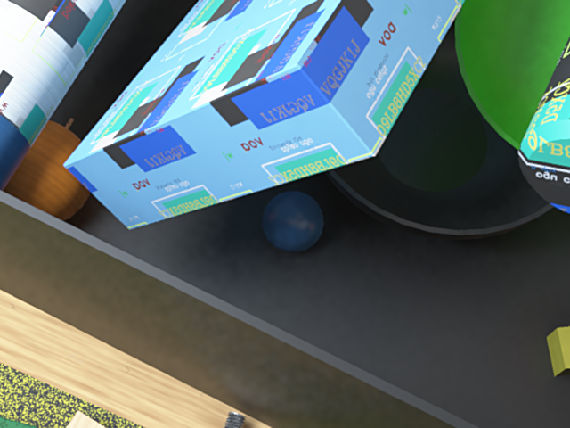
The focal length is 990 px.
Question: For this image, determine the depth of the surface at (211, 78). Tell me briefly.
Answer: Around 18.6in.

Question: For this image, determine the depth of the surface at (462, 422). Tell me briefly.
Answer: Around 15.8in.

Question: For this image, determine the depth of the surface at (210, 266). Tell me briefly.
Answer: Around 25.6in.

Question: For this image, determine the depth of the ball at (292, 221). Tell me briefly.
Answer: Around 24.5in.

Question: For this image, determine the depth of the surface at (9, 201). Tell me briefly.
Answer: Around 16.9in.

